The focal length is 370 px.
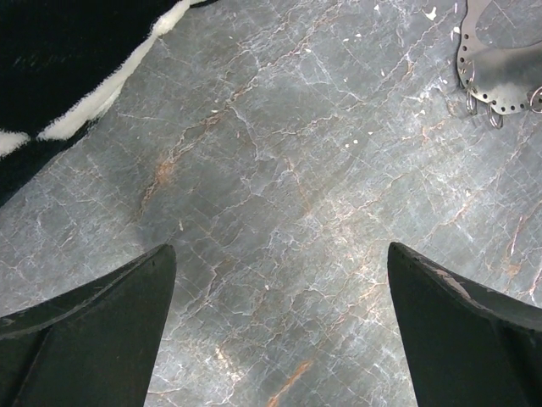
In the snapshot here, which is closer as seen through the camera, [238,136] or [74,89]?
[74,89]

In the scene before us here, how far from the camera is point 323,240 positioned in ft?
0.86

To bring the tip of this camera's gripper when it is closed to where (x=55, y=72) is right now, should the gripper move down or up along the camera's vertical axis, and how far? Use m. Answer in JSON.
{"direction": "up", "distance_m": 0.065}

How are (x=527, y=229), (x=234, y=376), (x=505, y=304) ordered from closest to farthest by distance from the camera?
(x=505, y=304) < (x=234, y=376) < (x=527, y=229)

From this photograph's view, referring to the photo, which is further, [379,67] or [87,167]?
[379,67]

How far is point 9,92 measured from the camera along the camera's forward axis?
0.12 meters

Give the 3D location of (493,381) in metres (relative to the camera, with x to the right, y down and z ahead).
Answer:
(0.045, 0.036, 0.072)

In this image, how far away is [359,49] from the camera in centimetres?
26.4

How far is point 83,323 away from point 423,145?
0.26 metres

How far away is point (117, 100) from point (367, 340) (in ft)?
0.79

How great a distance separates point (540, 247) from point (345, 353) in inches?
7.54

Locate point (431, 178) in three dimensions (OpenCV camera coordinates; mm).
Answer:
(124, -19, 277)

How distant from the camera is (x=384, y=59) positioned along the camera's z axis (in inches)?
10.54

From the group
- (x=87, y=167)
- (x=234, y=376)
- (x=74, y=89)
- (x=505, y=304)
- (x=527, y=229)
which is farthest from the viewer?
(x=527, y=229)

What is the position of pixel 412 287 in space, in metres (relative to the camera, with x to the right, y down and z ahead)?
(0.046, 0.027, 0.117)

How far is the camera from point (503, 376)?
0.07 meters

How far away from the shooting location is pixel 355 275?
26.7 cm

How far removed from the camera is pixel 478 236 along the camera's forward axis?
28.7 cm

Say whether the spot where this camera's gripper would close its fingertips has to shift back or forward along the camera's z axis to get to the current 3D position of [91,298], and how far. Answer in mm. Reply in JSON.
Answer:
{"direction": "back", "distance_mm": 57}

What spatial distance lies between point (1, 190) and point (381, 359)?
262 mm

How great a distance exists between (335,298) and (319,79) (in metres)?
0.16

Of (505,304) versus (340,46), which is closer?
(505,304)

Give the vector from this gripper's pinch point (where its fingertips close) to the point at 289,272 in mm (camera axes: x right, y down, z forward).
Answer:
(9, 29, 108)

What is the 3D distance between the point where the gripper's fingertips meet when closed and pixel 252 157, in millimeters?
114

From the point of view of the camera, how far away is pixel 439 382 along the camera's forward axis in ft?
0.32

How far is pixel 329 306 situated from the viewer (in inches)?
10.36

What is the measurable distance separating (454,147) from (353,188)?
0.298ft
